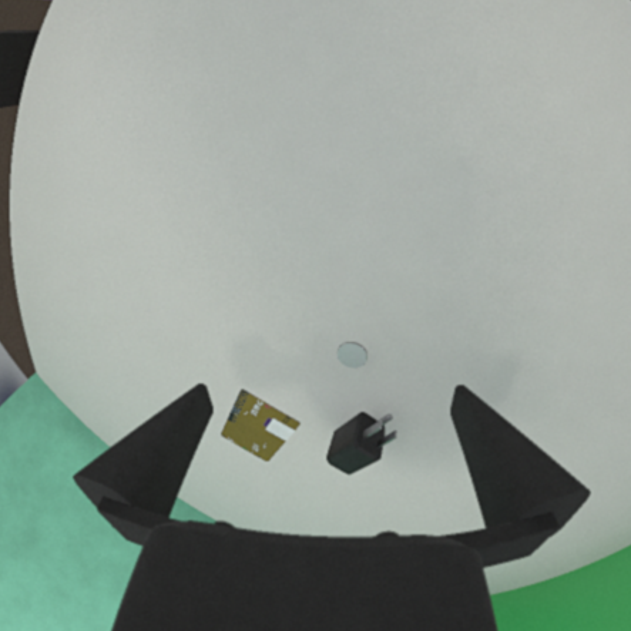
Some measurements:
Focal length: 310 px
**Question:** Camera-to-point (225, 237) range? (Unit: centimeters) Roughly is fine. Leave out the unit.
**Answer:** 17

**Question:** What's the camera's distance to the charger at (358, 443)? (Unit: centimeters) Roughly is fine. Leave out the unit.
**Answer:** 18

**Question:** What is the distance between the camera and the coin at (352, 355)? (Unit: centimeters) Roughly is fine. Leave out the unit.
**Answer:** 18

**Question:** Find the distance between the card at (258, 426) and the camera. (Unit: centimeters) Roughly is fine. Leave out the unit.
**Answer:** 25

**Question:** How far is point (430, 420) beyond point (485, 174) as seen from the camera? (Unit: centimeters) Roughly is fine. Leave out the unit.
**Answer:** 8

**Question:** Point (309, 264) is how far from the camera? (Unit: centimeters) Roughly is fine. Leave out the unit.
**Answer:** 16

**Question:** does point (23, 197) sit closer to the lens than point (258, 33) does
(yes/no)
**Answer:** No

**Question:** How far does the camera sit from point (403, 54)? (Unit: centimeters) Roughly is fine. Leave out the unit.
**Answer:** 10

